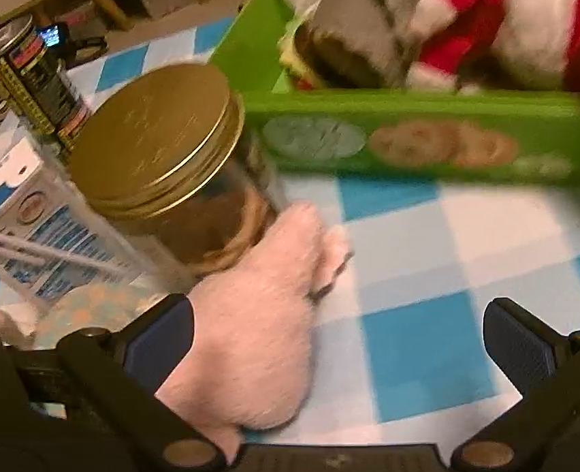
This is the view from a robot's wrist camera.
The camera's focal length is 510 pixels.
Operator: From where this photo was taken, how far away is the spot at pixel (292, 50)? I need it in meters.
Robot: About 0.281m.
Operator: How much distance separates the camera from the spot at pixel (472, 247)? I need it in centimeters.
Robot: Its depth is about 24.4cm.
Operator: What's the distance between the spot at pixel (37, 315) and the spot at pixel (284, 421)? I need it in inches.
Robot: Just about 8.0in.
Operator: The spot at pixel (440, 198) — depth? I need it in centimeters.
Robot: Its depth is about 26.7cm.
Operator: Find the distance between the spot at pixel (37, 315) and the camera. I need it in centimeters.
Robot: 31.7cm or so.
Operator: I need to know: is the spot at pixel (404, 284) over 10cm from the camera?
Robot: Yes
